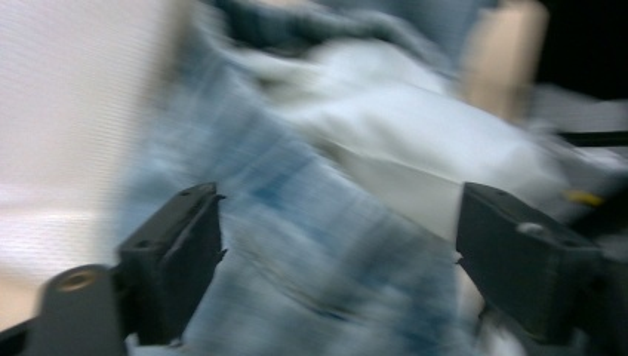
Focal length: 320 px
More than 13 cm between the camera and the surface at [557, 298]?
no
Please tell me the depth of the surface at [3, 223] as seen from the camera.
7.5 in
